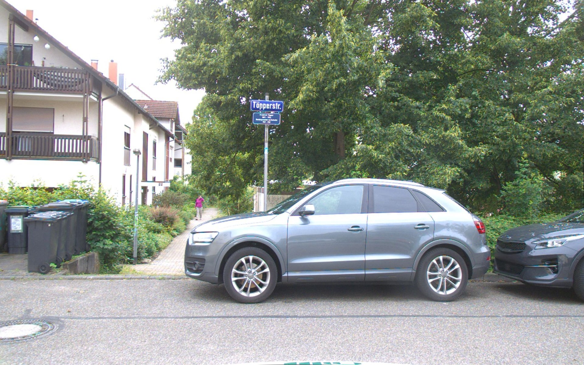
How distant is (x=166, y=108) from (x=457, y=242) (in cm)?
4293

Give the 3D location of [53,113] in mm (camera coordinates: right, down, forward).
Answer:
(-11288, -2927, 22800)

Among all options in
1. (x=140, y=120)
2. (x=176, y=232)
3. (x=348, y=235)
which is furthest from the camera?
(x=140, y=120)

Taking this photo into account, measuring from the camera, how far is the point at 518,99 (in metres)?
11.3

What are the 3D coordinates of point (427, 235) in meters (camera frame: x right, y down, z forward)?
(1.73, 0.71, 6.50)

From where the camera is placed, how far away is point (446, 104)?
34.0 ft

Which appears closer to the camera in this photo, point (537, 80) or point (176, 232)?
point (537, 80)

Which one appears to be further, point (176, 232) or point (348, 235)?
point (176, 232)

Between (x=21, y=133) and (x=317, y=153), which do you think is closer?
(x=317, y=153)

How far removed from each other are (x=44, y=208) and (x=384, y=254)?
6440 mm

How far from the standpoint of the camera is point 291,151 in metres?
12.1

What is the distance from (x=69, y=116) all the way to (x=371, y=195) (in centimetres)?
2013

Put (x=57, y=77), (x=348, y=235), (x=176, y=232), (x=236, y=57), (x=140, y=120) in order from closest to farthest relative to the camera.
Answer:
(x=348, y=235) → (x=236, y=57) → (x=57, y=77) → (x=176, y=232) → (x=140, y=120)

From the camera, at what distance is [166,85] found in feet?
40.3

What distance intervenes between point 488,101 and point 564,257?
227 inches

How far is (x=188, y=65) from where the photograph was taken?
11.5m

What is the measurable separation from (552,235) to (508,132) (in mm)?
3976

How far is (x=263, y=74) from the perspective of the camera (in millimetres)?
9984

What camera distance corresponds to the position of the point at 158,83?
40.8 feet

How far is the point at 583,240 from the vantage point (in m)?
6.59

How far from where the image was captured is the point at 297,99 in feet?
33.6

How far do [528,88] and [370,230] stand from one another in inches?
292

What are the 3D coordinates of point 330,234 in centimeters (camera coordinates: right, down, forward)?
(44, 69, 638)
